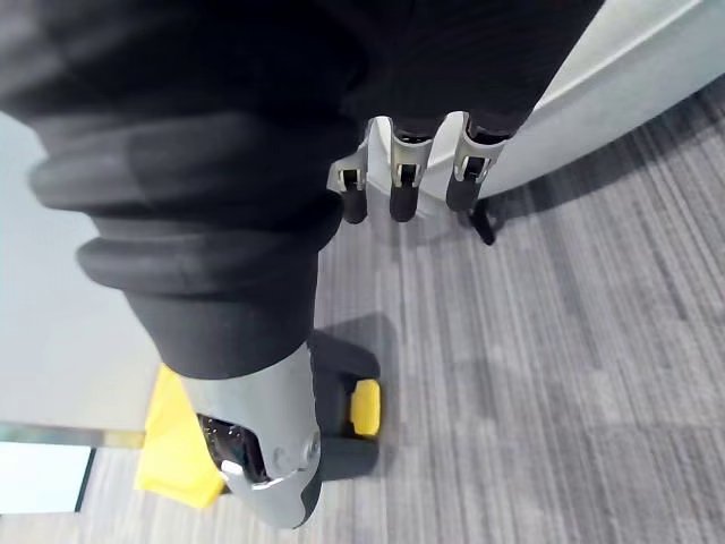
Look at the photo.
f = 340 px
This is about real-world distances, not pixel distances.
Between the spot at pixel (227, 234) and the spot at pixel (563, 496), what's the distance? Around 0.721 meters
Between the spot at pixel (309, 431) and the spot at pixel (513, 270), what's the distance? Around 0.758 meters
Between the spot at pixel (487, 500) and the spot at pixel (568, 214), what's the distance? Around 0.584 meters
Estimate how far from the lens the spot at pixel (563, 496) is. Around 0.559 meters
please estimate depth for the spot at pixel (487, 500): Around 0.629 meters
